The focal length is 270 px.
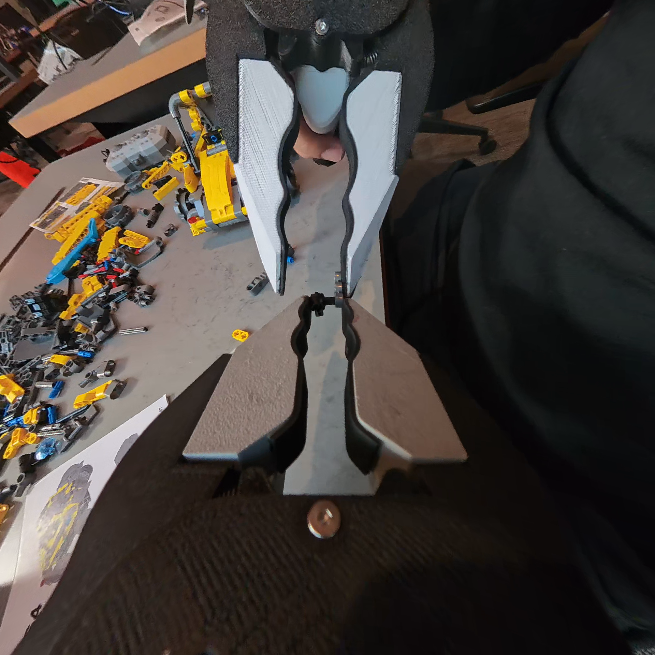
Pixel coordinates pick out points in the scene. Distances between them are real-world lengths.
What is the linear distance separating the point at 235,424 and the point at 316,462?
0.10m

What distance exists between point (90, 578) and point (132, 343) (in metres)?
0.25

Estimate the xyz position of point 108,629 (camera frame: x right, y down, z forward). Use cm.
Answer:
(-3.1, 4.2, 3.8)

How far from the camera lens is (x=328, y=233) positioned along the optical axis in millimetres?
245

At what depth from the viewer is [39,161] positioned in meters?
2.44

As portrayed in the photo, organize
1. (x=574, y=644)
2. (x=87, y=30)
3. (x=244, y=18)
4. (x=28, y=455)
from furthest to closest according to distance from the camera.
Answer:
(x=87, y=30) → (x=28, y=455) → (x=244, y=18) → (x=574, y=644)

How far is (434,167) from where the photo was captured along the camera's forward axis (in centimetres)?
36.1

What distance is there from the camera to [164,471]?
0.06m

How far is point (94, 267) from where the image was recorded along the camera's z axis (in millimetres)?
331

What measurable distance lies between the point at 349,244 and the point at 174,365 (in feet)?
0.58

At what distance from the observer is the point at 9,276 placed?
0.41 metres

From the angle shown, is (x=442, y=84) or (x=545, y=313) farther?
(x=442, y=84)

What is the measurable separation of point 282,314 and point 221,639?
0.304 feet

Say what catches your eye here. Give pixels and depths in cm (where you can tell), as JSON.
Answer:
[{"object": "yellow link", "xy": [241, 334]}, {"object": "grey table", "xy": [198, 301], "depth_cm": 25.4}, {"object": "half-built yellow model", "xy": [212, 184], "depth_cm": 25.7}]

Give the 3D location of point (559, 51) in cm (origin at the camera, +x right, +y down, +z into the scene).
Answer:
(23.6, -28.1, 27.9)

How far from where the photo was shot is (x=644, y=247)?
10.7 centimetres

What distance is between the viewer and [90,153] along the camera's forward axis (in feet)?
1.91
